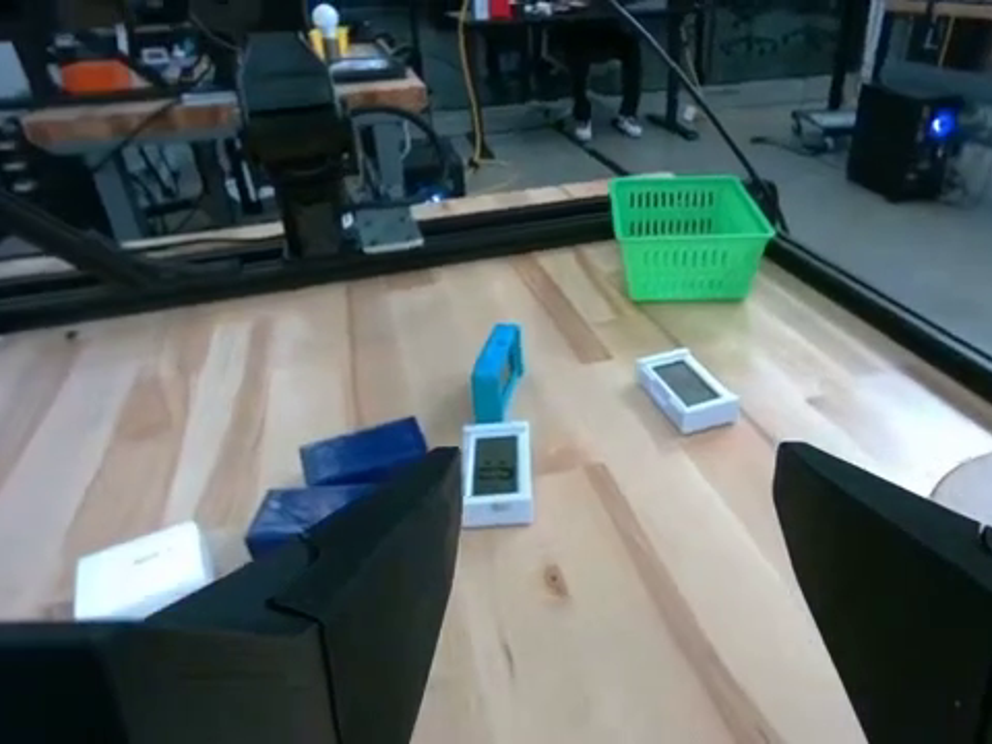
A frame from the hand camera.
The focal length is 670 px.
Tapping the blue charger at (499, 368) on its left side as the camera sees it: will that move the blue charger away from the white block at (135, 577)? yes
Would someone who claims the white block at (135, 577) lies right of the image centre be mistaken? yes
If a vertical line through the gripper splits the frame and I delete the piece lacking the blue charger, is it the left or right piece that gets deleted? right
